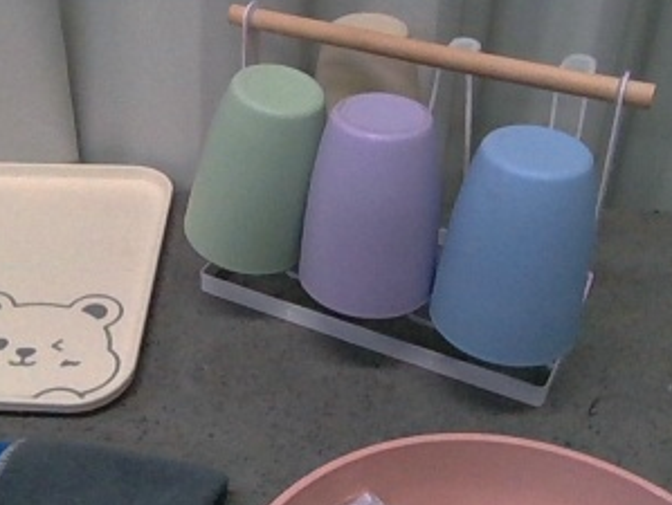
The distance from the camera to pixel (432, 322) is 53 cm.
Comparing pixel (264, 196) and pixel (169, 124), the smaller distance from the camera belongs to pixel (264, 196).
Pixel (392, 1) sits 64 cm from the camera.
The direct distance between pixel (392, 1) and pixel (468, 373) works out to 27 cm.
